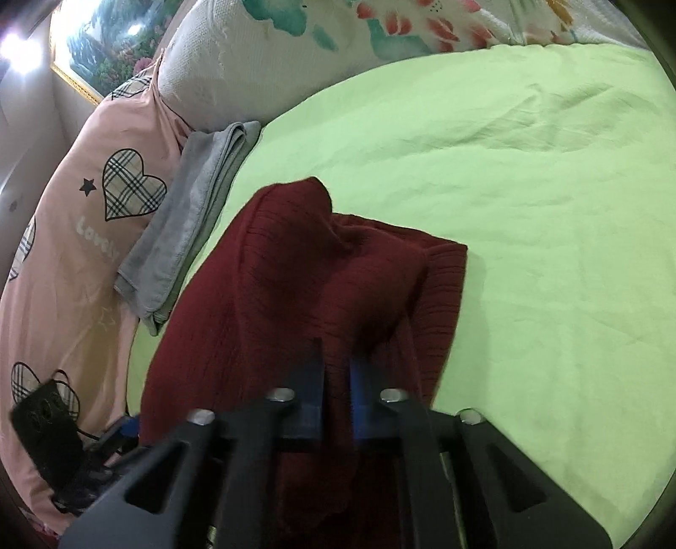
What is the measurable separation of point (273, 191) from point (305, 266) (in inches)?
2.14

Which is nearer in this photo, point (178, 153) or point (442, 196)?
point (442, 196)

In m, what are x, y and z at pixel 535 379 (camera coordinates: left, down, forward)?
(-0.112, 0.057, 0.104)

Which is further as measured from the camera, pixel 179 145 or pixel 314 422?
pixel 179 145

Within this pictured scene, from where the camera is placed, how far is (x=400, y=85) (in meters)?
0.270

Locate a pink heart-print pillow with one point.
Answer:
(84,232)

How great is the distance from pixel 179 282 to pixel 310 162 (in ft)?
1.081

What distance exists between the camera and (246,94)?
1.386 ft

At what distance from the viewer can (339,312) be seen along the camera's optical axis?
0.128 meters

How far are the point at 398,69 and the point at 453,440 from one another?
425 millimetres

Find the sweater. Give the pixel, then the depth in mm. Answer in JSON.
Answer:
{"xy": [295, 296], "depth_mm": 136}

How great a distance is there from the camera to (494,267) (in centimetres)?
14.9

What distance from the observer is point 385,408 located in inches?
2.93

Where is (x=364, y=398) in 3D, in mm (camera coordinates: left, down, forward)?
(-10, 41, 80)

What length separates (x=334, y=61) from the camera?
0.326 m

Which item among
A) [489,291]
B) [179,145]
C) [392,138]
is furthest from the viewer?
[179,145]

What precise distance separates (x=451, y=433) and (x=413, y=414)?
0.015 m

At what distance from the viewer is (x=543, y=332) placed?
113 millimetres

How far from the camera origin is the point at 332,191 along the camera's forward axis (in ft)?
0.903
